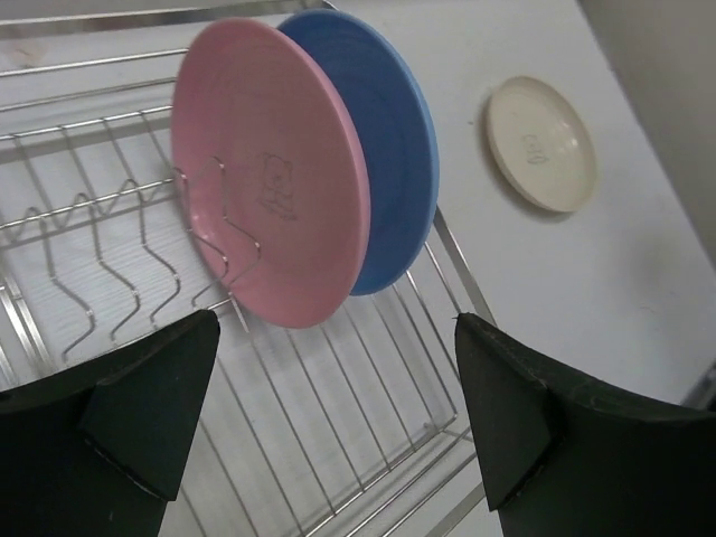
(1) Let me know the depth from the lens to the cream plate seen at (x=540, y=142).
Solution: ~61.0cm.
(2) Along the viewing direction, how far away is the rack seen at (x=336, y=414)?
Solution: ~39.2cm.
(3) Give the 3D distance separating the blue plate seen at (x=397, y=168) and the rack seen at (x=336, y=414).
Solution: ~22.7cm.
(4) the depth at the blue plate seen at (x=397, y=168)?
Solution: ~28.4cm.
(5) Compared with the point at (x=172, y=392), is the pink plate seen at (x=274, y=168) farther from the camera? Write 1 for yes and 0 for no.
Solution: 1
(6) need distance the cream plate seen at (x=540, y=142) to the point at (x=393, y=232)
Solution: ~42.4cm.
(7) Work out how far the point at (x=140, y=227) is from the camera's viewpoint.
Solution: ~35.5cm.
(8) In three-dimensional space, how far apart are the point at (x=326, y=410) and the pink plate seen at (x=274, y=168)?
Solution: ~21.6cm.
